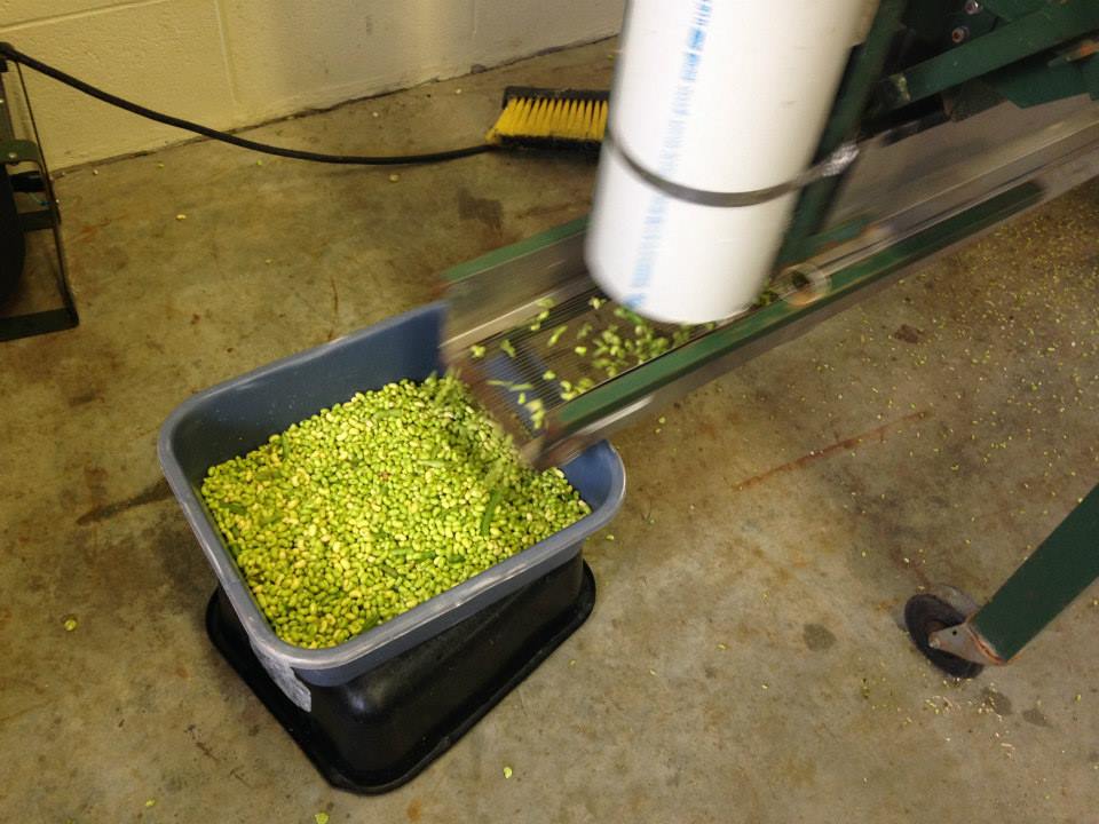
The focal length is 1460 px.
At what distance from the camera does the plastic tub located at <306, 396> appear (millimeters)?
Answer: approx. 1886 millimeters
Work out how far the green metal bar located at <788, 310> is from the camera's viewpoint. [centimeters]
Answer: approx. 154.1 centimeters
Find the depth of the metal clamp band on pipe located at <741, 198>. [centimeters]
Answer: approx. 137.6 centimeters
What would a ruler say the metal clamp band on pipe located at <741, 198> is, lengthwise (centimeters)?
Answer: approx. 20.3 centimeters
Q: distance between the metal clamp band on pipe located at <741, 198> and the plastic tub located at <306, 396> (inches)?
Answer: approx. 28.9 inches
